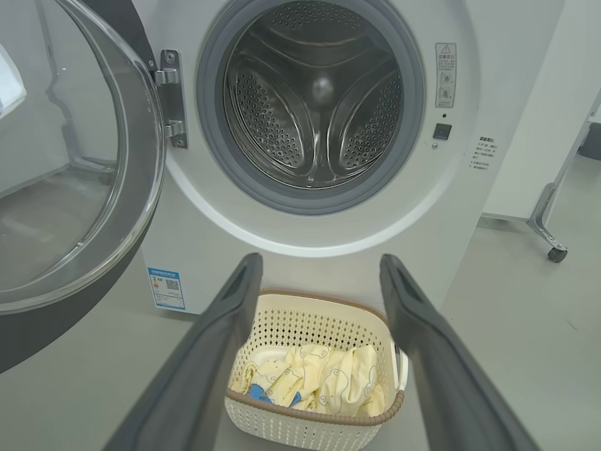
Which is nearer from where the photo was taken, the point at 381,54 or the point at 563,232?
the point at 381,54

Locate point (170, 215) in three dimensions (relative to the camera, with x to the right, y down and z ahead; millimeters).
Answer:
(-224, -18, 547)

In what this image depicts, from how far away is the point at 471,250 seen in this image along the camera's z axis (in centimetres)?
103.6

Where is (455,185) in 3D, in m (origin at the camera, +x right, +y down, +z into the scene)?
(0.232, -0.060, 0.447)

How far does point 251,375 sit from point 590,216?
68.65 inches

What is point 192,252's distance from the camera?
585mm

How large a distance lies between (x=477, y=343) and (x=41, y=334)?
0.79 metres

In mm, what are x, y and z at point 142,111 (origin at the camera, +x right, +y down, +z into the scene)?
(-179, -130, 354)

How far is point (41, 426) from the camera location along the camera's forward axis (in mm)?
493

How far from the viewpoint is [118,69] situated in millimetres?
324

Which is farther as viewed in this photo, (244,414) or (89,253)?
(244,414)

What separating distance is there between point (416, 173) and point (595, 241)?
1250 millimetres

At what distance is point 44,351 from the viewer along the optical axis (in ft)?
1.98

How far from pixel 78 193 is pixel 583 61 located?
132.1 cm

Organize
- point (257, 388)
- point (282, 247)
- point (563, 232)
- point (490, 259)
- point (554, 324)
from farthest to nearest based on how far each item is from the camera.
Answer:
point (563, 232) > point (490, 259) > point (554, 324) > point (282, 247) > point (257, 388)

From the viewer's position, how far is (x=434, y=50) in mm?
379

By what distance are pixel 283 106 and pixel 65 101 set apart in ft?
0.90

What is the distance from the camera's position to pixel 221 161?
0.50m

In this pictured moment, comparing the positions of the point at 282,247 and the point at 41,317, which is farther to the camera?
the point at 282,247

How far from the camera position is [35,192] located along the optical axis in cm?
30.2

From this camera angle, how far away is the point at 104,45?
0.31 metres

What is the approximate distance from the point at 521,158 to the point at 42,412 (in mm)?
1418

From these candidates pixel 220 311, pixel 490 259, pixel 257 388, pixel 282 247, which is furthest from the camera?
pixel 490 259
